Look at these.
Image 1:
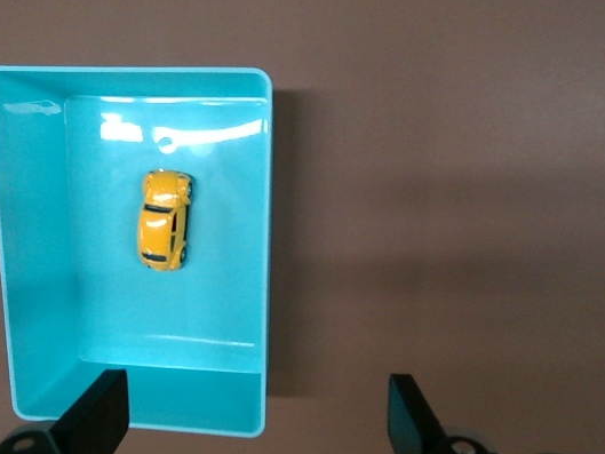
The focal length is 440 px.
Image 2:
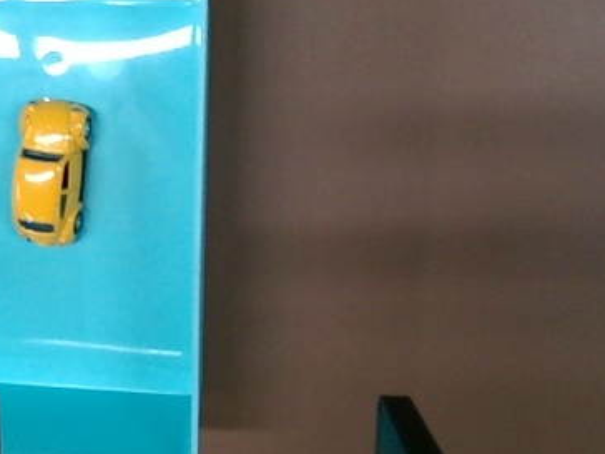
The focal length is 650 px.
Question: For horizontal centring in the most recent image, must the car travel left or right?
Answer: right

